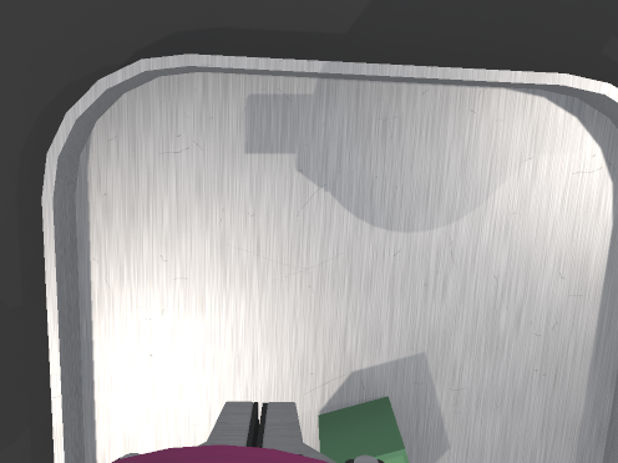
Operator: how far should the hand go to the side and up or down to be in front of point [146, 447]
Measure in mm.
Robot: 61 mm left / 78 mm down.
Operator: is it lined up with the tray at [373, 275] within 20 mm or not
(Y/N)
Robot: N.
Operator: Fingertips: closer than 220 mm to point [82, 308]? (Y/N)
Robot: Y.
Operator: Would moving the gripper 54 mm in its pointing direction leave it still before the tray? (Y/N)
Robot: Y.
Operator: Along the approach direction, how far is point [146, 447] past the fingertips (mm)?
Robot: 103 mm.
